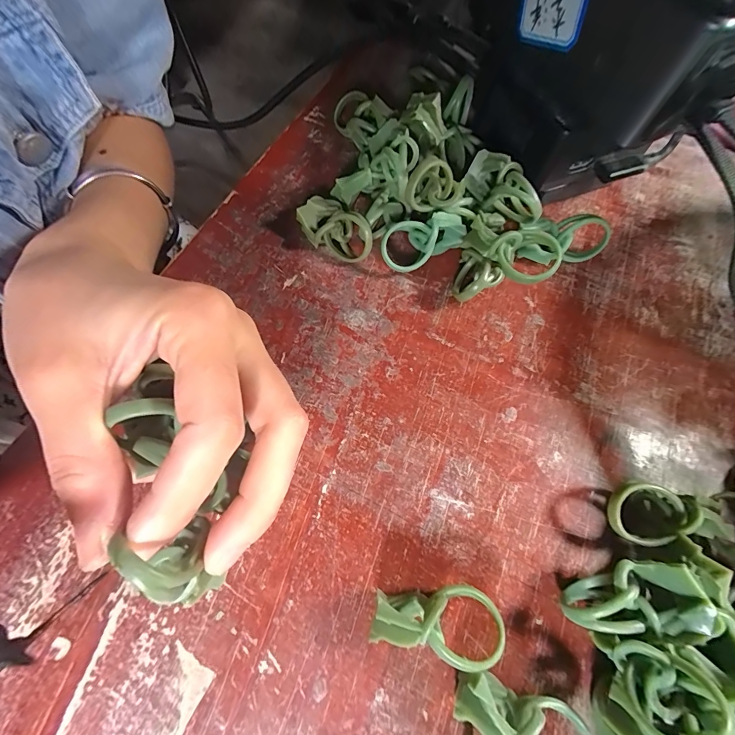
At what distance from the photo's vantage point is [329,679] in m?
0.132

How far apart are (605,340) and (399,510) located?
0.136 meters

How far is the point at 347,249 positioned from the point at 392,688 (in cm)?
19.5

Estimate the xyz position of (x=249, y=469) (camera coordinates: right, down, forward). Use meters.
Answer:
(-0.037, 0.031, 0.112)

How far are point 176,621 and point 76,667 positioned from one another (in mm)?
35

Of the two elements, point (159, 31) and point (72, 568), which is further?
point (159, 31)

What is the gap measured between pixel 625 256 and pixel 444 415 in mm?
146

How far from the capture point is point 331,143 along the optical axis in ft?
0.750

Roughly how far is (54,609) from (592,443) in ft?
0.761

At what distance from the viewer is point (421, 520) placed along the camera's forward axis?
15.2 centimetres

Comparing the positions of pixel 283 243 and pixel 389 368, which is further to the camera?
pixel 283 243

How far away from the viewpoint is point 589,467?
16.4cm

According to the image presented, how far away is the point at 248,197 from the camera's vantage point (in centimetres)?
21.1

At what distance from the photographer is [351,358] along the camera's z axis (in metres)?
0.178

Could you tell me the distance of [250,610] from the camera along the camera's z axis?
13.8 cm

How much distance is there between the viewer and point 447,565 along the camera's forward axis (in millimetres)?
147

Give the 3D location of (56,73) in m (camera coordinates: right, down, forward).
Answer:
(-0.142, -0.134, 0.165)

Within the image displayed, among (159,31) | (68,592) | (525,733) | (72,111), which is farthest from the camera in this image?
(159,31)

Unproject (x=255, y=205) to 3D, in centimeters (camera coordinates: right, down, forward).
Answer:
(-6.5, -9.4, 20.9)

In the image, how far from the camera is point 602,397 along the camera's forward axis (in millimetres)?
176

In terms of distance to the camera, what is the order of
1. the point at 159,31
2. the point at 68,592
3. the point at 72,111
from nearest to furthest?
the point at 68,592 → the point at 72,111 → the point at 159,31

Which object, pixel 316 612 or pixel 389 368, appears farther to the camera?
pixel 389 368

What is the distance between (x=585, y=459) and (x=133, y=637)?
19.8 cm
